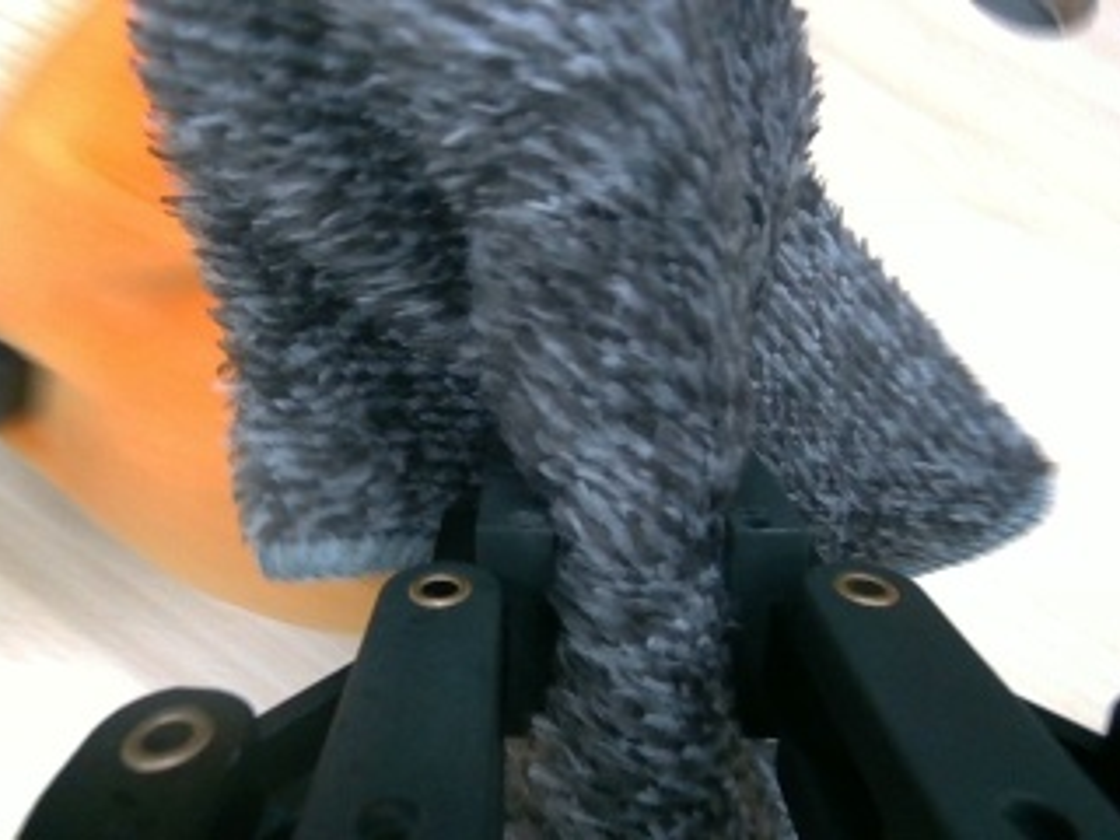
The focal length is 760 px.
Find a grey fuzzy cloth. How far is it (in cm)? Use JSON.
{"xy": [589, 264], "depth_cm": 7.1}
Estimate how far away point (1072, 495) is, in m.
0.197
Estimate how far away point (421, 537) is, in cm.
10.0
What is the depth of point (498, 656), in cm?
6.5
